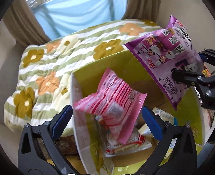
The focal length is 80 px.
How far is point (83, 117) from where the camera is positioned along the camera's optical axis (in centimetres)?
14.9

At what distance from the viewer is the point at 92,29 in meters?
0.79

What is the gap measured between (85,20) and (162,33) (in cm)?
128.2

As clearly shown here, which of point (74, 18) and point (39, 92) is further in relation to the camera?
point (74, 18)

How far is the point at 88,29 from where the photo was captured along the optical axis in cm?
79.6

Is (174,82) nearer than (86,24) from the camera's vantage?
Yes

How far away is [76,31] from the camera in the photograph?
0.79 metres

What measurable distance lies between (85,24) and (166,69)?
4.347ft

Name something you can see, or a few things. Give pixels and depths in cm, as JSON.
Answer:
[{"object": "quilt", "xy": [54, 60], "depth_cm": 66.4}, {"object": "open cardboard box", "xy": [135, 64], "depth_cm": 21.4}, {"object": "pink striped snack bag", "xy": [111, 106], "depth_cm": 13.2}]

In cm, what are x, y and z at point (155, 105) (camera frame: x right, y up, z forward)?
(15.0, -7.2, 22.1)

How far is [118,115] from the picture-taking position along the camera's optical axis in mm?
140

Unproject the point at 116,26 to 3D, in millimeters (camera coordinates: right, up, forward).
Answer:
(107, 619, 777)

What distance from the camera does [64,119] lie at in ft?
0.27

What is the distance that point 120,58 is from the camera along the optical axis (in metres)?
0.19

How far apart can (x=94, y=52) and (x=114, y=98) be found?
0.58 m

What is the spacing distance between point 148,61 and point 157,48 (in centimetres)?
2.5

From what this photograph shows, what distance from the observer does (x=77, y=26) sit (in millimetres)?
1005
